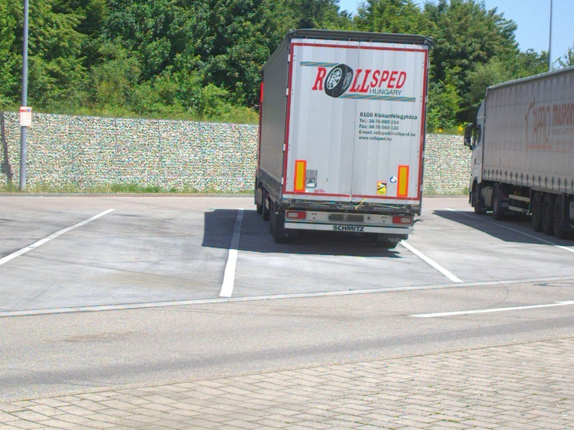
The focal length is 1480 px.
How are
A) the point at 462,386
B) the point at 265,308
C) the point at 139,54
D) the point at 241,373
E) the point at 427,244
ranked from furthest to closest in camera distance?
the point at 139,54
the point at 427,244
the point at 265,308
the point at 241,373
the point at 462,386

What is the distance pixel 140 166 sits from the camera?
51.9 m

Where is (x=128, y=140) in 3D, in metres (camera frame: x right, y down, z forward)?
(-5.54, -2.59, 51.72)

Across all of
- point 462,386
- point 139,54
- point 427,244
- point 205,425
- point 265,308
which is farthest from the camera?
point 139,54

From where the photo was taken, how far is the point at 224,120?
55078 millimetres

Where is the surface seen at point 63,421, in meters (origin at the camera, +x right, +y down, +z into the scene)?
(-1.25, 1.15, 8.30)

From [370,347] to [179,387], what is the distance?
12.7ft

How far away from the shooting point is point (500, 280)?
2324 cm

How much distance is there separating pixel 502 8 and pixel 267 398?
66545mm

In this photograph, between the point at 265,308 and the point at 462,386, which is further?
the point at 265,308

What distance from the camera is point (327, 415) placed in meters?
8.71

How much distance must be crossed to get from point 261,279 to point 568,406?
40.9 ft

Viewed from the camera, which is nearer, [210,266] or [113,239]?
[210,266]

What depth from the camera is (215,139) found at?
54.7m

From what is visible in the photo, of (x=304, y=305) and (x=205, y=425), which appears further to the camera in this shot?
(x=304, y=305)

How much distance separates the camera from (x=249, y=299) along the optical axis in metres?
18.9

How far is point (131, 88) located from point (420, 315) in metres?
39.3

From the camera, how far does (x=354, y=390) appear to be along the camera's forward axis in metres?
9.82

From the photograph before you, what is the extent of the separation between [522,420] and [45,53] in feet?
148

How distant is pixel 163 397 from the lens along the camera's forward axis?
911cm

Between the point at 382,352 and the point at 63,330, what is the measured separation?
11.5 feet

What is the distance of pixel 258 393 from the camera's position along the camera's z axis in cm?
952

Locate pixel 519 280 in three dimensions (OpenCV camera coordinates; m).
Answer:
(3.65, 1.03, 23.35)
